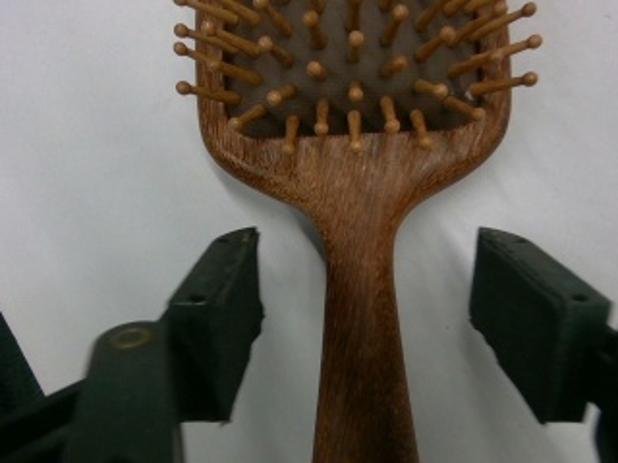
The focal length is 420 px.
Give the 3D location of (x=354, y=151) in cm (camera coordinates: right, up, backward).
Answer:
(1.1, 2.0, -10.2)

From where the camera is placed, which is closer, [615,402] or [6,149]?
[615,402]

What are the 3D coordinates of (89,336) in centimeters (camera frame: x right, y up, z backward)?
(-6.3, -3.0, -12.4)

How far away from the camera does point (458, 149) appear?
0.303 ft

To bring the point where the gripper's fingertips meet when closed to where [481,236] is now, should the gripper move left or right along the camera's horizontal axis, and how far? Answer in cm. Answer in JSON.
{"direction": "right", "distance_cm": 2.2}

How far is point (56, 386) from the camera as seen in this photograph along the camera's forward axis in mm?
123

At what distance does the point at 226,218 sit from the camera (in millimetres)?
124

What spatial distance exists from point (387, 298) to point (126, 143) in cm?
9.0

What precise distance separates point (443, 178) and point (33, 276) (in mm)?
119

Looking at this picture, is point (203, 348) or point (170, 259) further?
point (170, 259)

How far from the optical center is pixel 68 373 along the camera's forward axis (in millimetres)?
123

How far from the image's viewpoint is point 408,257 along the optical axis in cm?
11.7

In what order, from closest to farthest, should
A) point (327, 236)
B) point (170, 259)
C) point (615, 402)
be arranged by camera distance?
point (615, 402), point (327, 236), point (170, 259)

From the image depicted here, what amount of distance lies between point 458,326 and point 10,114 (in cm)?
14.8

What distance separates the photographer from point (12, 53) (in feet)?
0.44

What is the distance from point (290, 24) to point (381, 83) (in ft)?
0.07

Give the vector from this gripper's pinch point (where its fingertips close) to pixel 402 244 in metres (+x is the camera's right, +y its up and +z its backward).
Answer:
(0.012, 0.003, -0.006)

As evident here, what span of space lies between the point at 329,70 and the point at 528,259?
0.06 metres

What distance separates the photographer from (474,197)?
0.12m

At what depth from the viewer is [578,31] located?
0.390 ft

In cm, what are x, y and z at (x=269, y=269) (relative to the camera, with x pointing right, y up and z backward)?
(-1.1, -1.1, -12.1)

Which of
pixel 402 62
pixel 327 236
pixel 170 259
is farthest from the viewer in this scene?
pixel 170 259

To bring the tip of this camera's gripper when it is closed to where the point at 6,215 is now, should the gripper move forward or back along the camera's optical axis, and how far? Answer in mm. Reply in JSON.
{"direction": "forward", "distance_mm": 18}

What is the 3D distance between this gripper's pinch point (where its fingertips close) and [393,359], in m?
0.03

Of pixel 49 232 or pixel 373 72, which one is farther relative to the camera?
pixel 49 232

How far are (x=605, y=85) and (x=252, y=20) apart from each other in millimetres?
102

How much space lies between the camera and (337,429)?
0.10 meters
